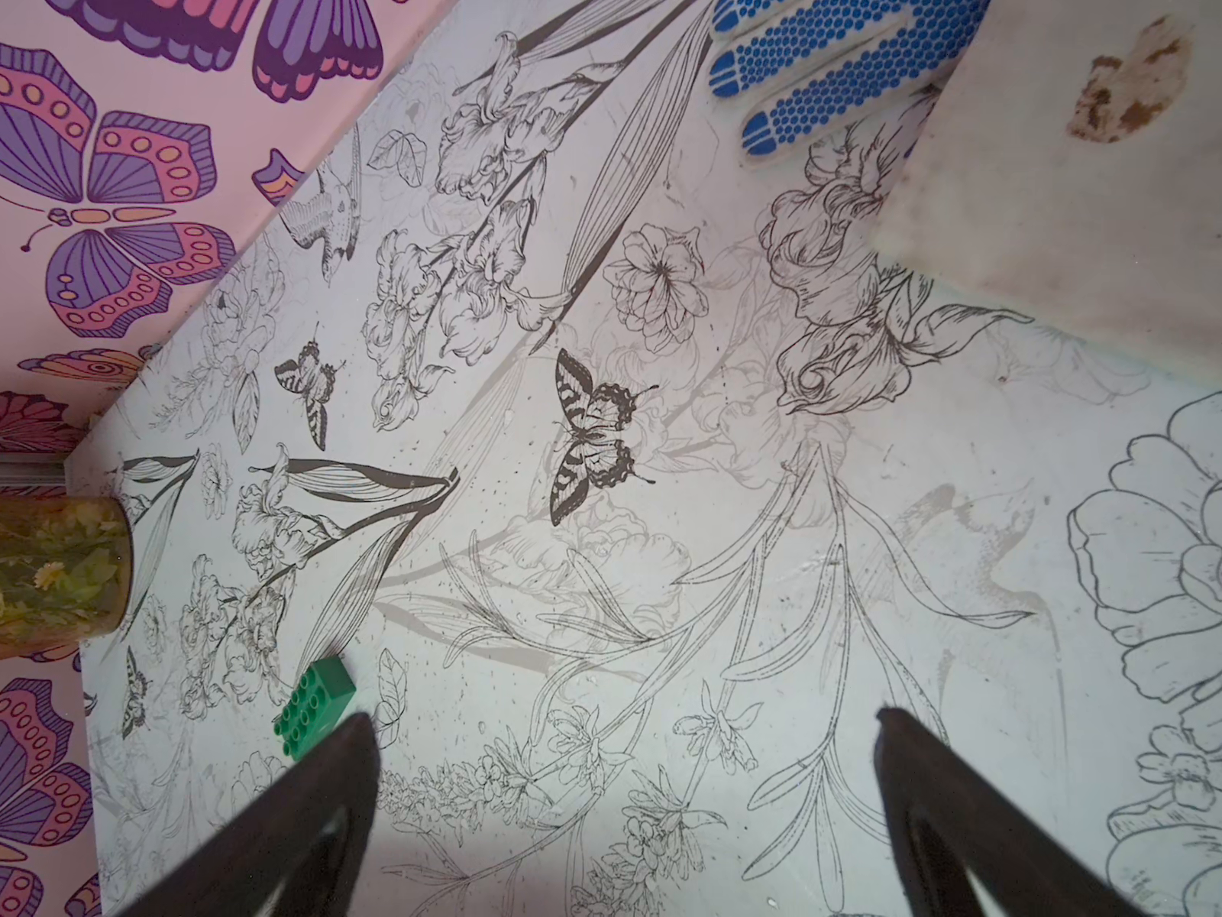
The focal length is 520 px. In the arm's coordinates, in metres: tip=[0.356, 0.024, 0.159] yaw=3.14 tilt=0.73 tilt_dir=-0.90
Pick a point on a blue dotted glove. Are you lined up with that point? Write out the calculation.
Blue dotted glove: at (838, 59)
Going straight down, the gripper lands at: (797, 601)
Gap right in the picture: about 0.025 m
Gap up in the picture: about 0.217 m
Picture right, in the arm's axes = (cos(yaw), sin(yaw)) = (cos(3.14), sin(3.14)) = (-1.000, 0.002)
Picture up, in the arm's axes = (-sin(yaw), cos(yaw)) = (-0.002, -1.000)
Move = gap right * picture right + gap up * picture up = 0.025 * (-1.000, 0.002) + 0.217 * (-0.002, -1.000) = (-0.025, -0.217) m
Target = tip + move = (0.356, 0.024) + (-0.025, -0.217) = (0.331, -0.193) m
Distance to move = sqrt((-0.025)^2 + (-0.217)^2) = 0.218 m
Lined up (within 0.02 m)? 0.218 >= 0.02, so no
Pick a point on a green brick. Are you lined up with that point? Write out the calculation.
Green brick: at (308, 717)
Going straight down, the gripper lands at: (797, 601)
Gap right in the picture: about -0.322 m
Gap up in the picture: about -0.100 m
Picture right, in the arm's axes = (cos(yaw), sin(yaw)) = (cos(3.14), sin(3.14)) = (-1.000, 0.002)
Picture up, in the arm's axes = (-sin(yaw), cos(yaw)) = (-0.002, -1.000)
Move = gap right * picture right + gap up * picture up = -0.322 * (-1.000, 0.002) + (-0.100) * (-0.002, -1.000) = (0.322, 0.099) m
Target = tip + move = (0.356, 0.024) + (0.322, 0.099) = (0.678, 0.123) m
Distance to move = sqrt(0.322^2 + 0.099^2) = 0.337 m
Lined up (within 0.02 m)? 0.337 >= 0.02, so no
